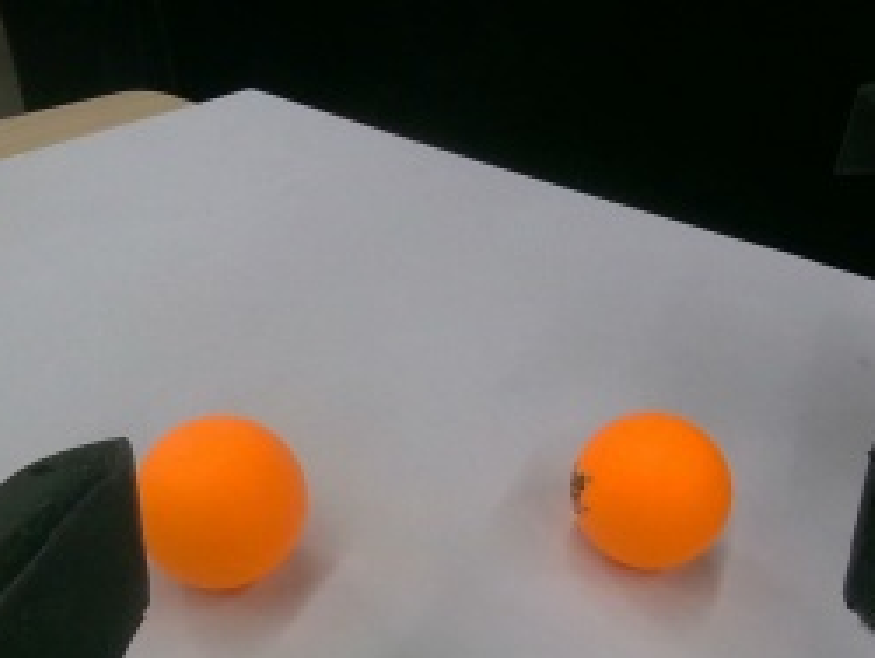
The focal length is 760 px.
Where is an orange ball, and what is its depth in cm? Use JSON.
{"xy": [222, 491], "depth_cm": 16.3}
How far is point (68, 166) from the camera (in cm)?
36.7
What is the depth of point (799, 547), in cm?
21.8
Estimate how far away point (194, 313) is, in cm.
27.8
